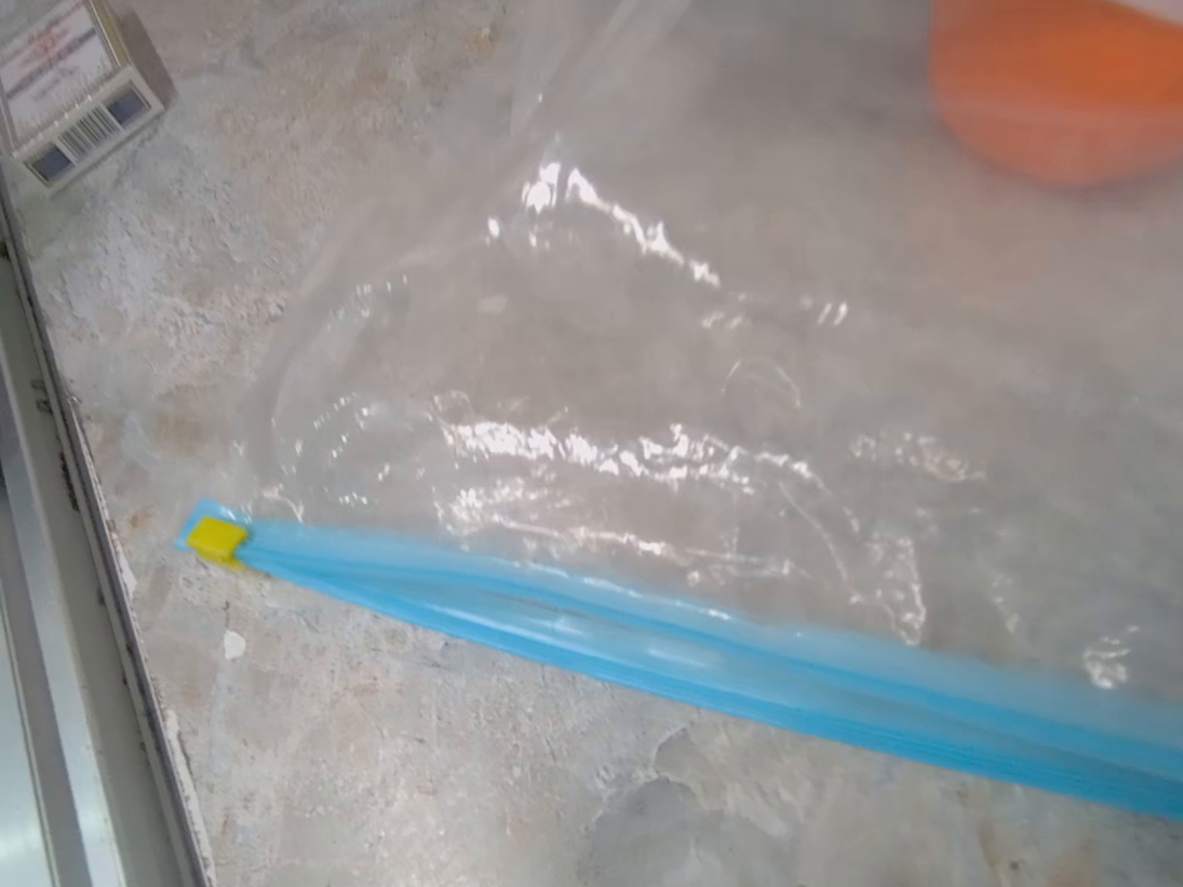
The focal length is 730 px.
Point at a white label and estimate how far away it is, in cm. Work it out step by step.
Location: (58, 61)
Edges: (3, 106), (101, 28)
Size in pixels = sqrt((101 - 3)^2 + (106 - 28)^2) = 125 px
Physical size: about 5.3 cm
Depth = focal length * physical size / size in pixels = 730 * 5.3 / 125 = 31.0 cm
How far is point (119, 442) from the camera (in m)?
0.24
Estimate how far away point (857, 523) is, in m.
0.15
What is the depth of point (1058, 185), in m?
0.17
